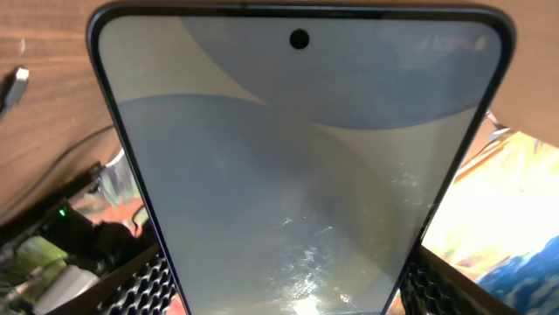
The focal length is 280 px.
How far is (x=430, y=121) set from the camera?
5.9 centimetres

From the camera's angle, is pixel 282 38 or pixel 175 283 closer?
pixel 282 38

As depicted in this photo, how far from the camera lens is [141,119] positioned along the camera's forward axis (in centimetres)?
6.1

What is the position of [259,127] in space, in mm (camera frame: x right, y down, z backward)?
(-4, -7, -61)

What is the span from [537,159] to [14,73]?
1.375m

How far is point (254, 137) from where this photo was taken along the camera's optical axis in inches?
2.48

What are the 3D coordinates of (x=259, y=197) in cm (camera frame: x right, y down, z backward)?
(-0.5, 1.0, -7.2)

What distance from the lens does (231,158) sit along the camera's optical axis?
6.6 centimetres

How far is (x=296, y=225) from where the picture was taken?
0.076 metres

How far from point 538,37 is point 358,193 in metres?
0.581

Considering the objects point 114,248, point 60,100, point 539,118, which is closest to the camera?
point 60,100

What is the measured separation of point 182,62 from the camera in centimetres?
5.4

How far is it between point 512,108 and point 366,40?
2.959ft

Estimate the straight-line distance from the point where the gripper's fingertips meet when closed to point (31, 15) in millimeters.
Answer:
214

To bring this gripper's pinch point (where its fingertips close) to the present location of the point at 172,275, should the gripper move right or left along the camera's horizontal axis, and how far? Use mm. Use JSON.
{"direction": "left", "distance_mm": 34}

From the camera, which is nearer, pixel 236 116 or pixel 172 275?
pixel 236 116

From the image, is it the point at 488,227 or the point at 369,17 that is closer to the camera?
the point at 369,17

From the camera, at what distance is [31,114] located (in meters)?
0.260

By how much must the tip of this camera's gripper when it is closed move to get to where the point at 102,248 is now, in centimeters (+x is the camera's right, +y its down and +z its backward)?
(-30.1, 11.9, -38.3)

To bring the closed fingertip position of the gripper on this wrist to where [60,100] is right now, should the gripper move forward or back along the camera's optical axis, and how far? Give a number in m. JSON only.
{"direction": "forward", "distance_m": 0.187}

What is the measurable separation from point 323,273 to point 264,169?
41 mm

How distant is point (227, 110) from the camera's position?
2.35 inches

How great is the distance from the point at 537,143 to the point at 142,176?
1.313m

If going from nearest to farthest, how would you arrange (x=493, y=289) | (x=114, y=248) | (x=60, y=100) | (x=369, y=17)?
(x=369, y=17)
(x=60, y=100)
(x=114, y=248)
(x=493, y=289)

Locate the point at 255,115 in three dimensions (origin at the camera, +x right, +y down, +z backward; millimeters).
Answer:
(-5, -9, -60)

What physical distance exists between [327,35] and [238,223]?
51mm

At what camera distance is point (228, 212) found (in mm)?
75
